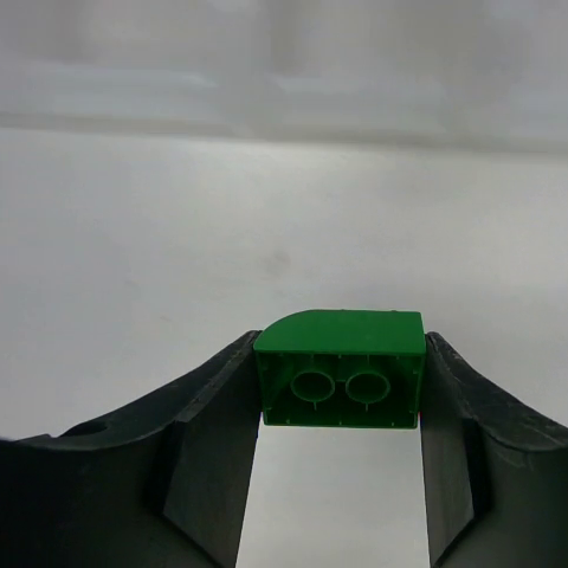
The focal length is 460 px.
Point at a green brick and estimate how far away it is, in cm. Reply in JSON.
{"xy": [340, 369], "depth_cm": 13.1}
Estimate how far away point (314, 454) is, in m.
0.31
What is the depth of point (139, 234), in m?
0.29
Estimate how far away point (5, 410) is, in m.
0.30
